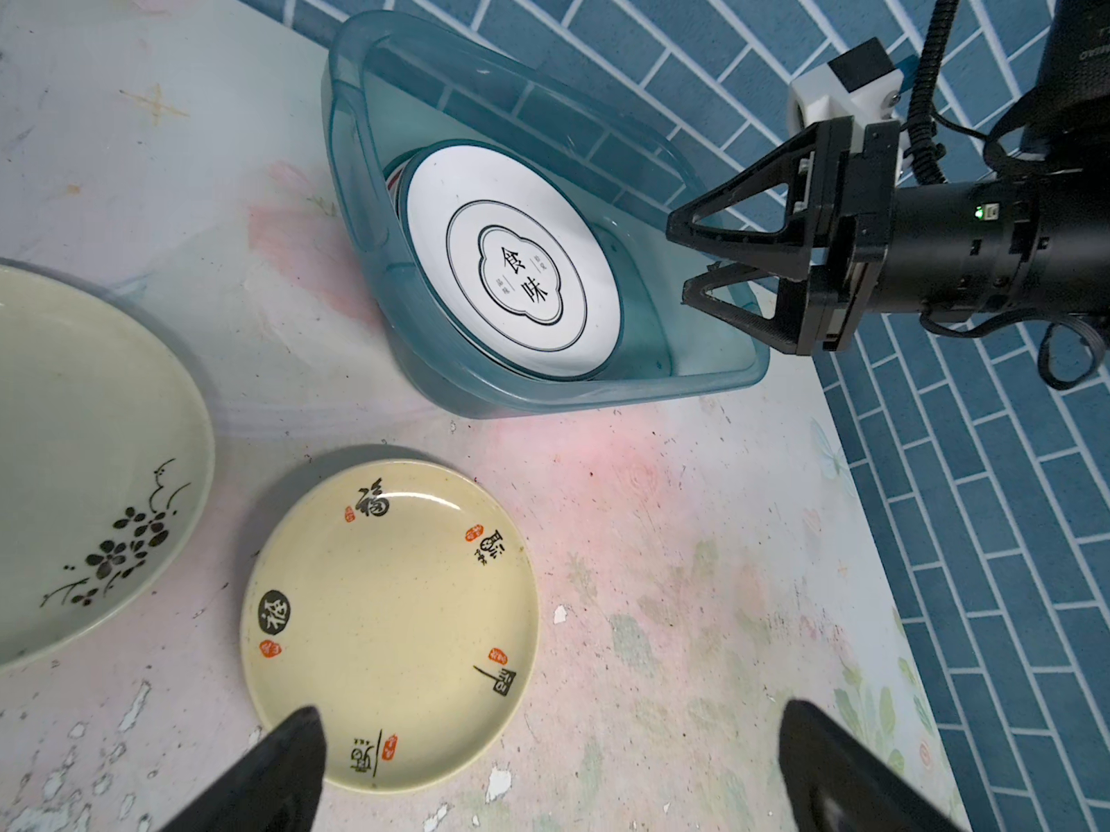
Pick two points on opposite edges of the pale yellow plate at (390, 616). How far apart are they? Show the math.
Real size ~ 15.2 cm
Edge pixels: (278, 525), (506, 722)
Size in pixels = sqrt((506 - 278)**2 + (722 - 525)**2) = 301 px
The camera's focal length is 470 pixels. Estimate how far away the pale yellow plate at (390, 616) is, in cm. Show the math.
Distance from the camera = focal length * real size / size in pixels = 470 * 15.2 / 301 = 23.7 cm
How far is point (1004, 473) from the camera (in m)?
0.588
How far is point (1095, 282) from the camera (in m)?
0.189
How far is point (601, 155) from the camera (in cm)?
46.5
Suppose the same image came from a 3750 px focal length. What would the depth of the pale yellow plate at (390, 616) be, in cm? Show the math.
Distance from the camera = focal length * real size / size in pixels = 3750 * 15.2 / 301 = 189.4 cm
